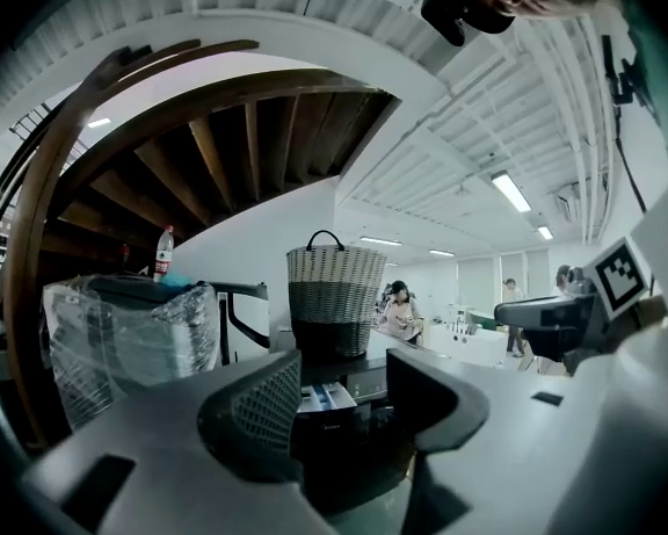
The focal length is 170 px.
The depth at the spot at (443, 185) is 2.1 metres.
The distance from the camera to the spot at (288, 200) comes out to 1.9 metres.
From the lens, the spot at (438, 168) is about 1.8 metres away.
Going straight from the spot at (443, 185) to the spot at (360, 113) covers 1.7 metres.
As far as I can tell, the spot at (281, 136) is 1.0 metres from the camera.
